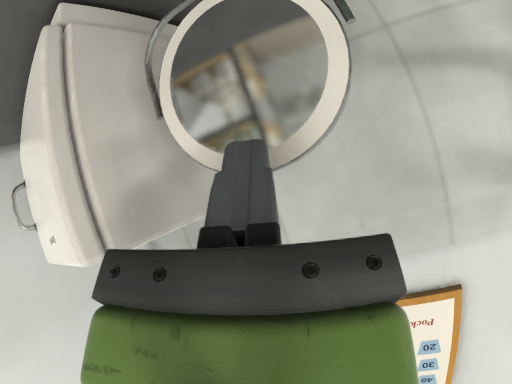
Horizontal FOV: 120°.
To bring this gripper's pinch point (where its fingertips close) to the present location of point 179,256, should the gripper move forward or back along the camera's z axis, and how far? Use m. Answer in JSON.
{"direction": "back", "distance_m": 0.061}

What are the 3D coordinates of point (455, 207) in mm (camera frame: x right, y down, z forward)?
(313, 24, 295)

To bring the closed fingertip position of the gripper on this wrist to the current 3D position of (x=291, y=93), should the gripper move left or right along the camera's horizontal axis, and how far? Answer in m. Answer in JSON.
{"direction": "right", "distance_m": 0.027}

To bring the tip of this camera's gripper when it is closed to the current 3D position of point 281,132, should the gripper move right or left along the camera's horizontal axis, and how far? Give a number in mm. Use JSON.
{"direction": "right", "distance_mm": 20}

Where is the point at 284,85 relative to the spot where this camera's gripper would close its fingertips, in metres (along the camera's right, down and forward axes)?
(0.022, -0.061, 0.027)

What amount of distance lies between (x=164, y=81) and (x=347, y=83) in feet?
0.514

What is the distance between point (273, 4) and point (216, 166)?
0.136 m

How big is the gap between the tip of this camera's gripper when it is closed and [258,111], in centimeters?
5.9

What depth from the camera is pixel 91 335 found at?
0.172 feet

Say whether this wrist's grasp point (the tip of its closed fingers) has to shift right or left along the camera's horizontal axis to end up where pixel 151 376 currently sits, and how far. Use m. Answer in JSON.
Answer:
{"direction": "left", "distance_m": 0.023}

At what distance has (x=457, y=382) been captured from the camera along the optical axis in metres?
0.313

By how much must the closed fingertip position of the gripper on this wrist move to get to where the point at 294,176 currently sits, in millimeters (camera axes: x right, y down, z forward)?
(72, -15, 304)

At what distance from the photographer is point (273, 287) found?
5.9 centimetres

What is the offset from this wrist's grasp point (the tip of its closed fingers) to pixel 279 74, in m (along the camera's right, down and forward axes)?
(0.019, -0.069, 0.026)

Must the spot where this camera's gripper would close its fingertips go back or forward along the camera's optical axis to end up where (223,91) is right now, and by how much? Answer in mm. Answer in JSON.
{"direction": "forward", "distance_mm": 46}

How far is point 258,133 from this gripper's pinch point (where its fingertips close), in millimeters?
51

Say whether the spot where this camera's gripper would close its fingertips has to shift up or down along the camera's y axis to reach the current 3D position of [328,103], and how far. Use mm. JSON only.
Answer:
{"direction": "up", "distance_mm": 45}

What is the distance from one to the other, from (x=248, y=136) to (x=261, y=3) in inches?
4.24

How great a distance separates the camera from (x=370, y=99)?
333 mm

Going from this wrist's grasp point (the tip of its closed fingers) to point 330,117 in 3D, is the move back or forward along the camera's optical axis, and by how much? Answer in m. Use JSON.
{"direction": "forward", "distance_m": 0.020}
